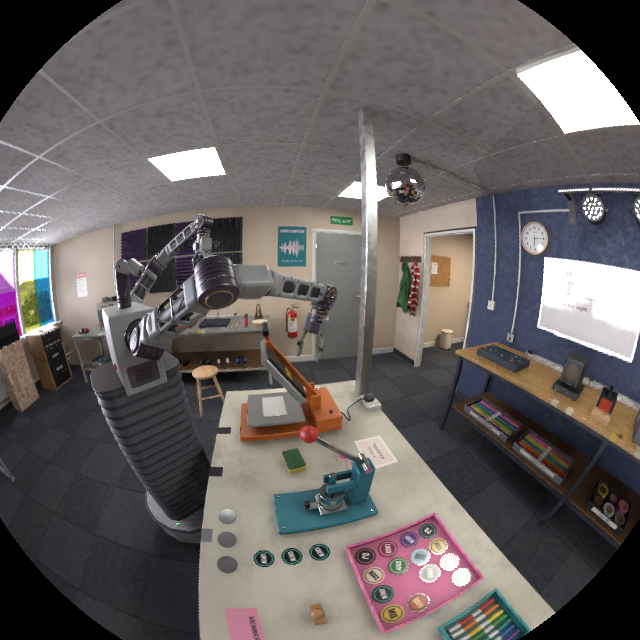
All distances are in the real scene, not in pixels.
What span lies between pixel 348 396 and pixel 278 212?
9.075 ft

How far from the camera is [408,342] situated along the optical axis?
3486mm

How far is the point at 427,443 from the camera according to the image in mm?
1696

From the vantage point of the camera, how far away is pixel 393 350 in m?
3.940

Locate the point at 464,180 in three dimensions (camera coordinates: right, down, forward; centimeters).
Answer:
(130.2, -125.7, 147.7)

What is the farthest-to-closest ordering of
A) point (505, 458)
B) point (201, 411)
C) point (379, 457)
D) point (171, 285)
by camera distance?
1. point (171, 285)
2. point (201, 411)
3. point (505, 458)
4. point (379, 457)

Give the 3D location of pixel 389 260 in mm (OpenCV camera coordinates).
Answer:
(1151, -985, 3548)

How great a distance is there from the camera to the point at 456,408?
67.66 inches

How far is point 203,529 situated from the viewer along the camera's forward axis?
0.394 m

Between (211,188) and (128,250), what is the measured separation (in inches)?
75.14

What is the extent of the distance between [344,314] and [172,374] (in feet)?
9.854

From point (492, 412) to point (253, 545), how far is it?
81.03 inches

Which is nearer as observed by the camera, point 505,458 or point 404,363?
point 505,458

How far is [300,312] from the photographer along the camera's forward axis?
3.406m

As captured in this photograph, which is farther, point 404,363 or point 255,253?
point 404,363

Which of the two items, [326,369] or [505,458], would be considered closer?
[505,458]

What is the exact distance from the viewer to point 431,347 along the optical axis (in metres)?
4.122

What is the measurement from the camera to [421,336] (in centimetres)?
318.1

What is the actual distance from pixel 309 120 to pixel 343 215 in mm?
2330

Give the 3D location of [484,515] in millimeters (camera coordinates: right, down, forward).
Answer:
(1126, 1338, 831)

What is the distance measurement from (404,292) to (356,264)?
0.865 meters

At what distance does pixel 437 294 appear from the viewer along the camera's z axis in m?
3.941

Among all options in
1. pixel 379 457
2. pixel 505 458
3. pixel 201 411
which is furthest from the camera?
pixel 201 411
